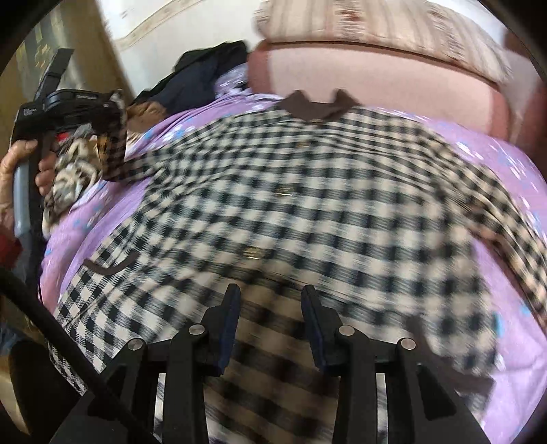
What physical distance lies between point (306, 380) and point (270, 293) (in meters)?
0.07

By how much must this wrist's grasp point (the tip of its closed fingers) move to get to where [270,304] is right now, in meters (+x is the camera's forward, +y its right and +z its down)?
(0.011, -0.001, 0.011)

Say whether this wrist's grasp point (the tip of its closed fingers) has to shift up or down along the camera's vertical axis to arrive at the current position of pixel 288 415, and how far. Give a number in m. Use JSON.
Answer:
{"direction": "down", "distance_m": 0.067}

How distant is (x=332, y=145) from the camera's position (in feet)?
0.82

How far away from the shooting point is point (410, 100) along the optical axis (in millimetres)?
351

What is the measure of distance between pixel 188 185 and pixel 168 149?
13.2cm

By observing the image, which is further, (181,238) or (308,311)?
(181,238)

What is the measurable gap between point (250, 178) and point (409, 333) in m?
0.23

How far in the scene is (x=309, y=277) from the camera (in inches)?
6.21

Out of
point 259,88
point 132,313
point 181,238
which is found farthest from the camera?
point 259,88

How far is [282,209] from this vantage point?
21.7 centimetres

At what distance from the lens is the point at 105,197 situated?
0.35 meters

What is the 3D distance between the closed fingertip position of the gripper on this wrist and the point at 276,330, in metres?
0.03

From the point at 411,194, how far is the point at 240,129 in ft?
1.01

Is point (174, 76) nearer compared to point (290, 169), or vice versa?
point (290, 169)

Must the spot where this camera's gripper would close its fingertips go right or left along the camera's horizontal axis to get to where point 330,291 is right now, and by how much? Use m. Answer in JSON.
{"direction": "right", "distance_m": 0.044}

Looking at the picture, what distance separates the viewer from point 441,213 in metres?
0.14

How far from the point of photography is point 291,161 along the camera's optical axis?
0.26 metres

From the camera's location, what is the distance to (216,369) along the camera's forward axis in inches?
2.51

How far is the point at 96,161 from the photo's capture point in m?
0.39

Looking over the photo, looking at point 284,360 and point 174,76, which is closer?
point 284,360

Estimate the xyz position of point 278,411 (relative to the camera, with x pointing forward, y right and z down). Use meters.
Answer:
(0.090, 0.005, 0.102)

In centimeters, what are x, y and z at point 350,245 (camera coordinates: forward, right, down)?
(17.3, 7.0, 0.8)

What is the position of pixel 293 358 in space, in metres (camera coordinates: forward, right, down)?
(0.110, 0.014, 0.074)

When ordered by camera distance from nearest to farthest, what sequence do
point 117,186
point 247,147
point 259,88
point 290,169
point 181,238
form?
point 181,238, point 290,169, point 247,147, point 117,186, point 259,88

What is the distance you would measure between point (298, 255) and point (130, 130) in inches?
24.92

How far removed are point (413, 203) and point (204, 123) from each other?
19.02 inches
